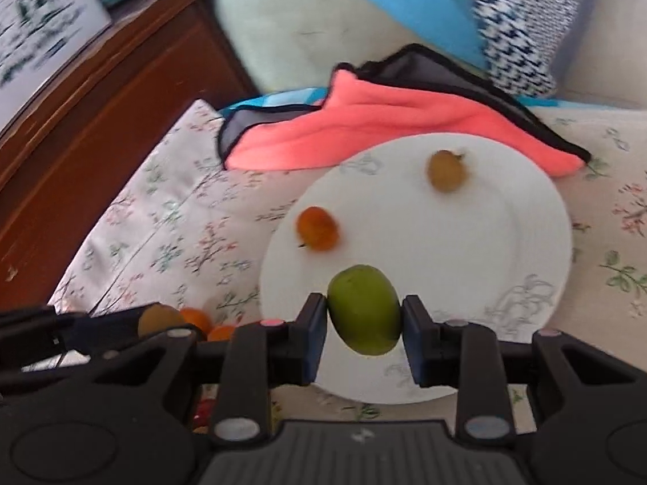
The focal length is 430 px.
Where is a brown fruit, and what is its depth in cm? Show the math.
Location: (446, 170)
Edges: (440, 150), (453, 192)
Span in the image = √((453 − 440)² + (192 − 150)²) = 44 px
Real span ≈ 3.0 cm
Depth = focal length × real span ÷ span in the image = 430 × 3.0 ÷ 44 = 29.3 cm
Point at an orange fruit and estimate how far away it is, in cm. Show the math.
Location: (317, 227)
Edges: (303, 211), (331, 250)
Span in the image = √((331 − 303)² + (250 − 211)²) = 48 px
Real span ≈ 3.3 cm
Depth = focal length × real span ÷ span in the image = 430 × 3.3 ÷ 48 = 29.6 cm
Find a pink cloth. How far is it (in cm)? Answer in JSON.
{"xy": [368, 129], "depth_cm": 35.5}
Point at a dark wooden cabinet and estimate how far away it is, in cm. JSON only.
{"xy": [82, 140], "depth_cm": 37.6}
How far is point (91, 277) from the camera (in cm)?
37.0
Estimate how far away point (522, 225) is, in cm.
24.9
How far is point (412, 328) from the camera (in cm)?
11.2
